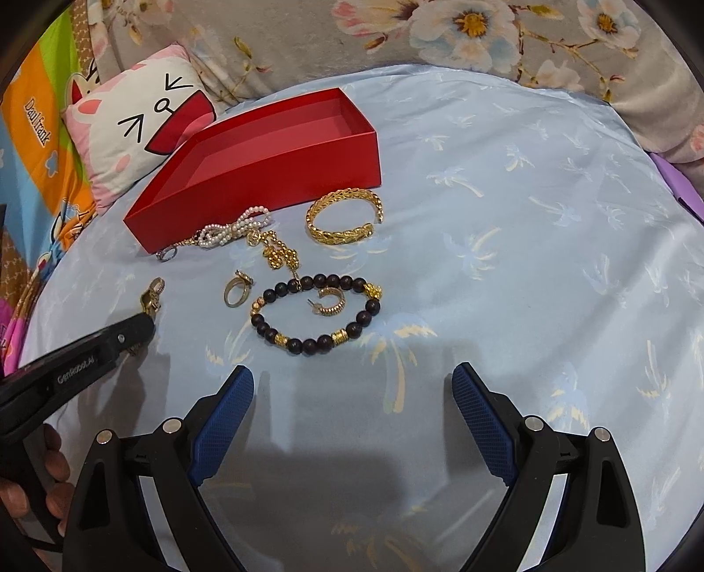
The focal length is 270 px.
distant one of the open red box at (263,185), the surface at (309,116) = the surface at (309,116)
